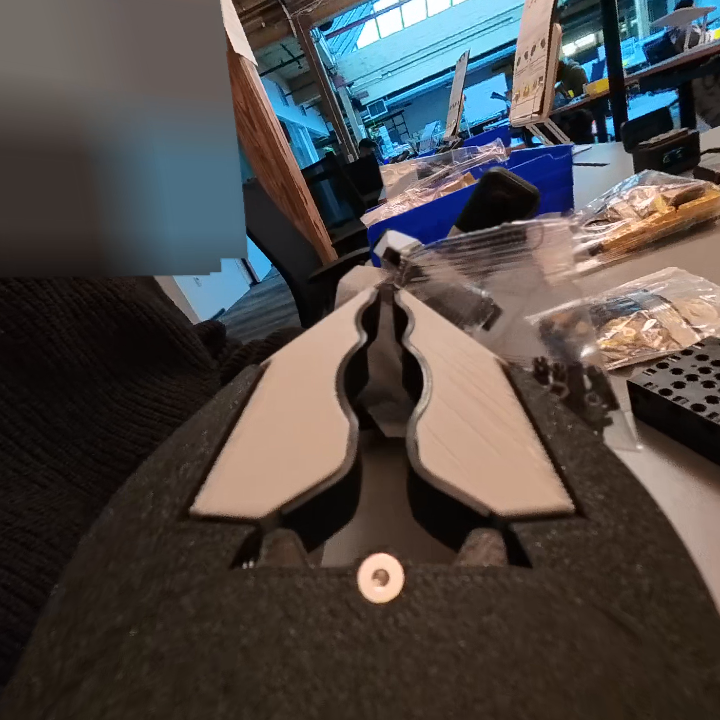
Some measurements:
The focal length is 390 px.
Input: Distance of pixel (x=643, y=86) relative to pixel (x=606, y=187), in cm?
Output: Approx. 283.9 centimeters.
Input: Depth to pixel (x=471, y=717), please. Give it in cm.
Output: Approx. 4.3 centimeters.
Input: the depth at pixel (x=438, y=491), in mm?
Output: Approx. 70 millimeters.
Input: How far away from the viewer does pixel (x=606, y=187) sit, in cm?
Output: Approx. 62.5 centimeters.
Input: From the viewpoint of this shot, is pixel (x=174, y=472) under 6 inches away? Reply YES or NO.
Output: YES.
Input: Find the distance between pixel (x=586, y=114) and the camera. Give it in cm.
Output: Approx. 377.9 centimeters.
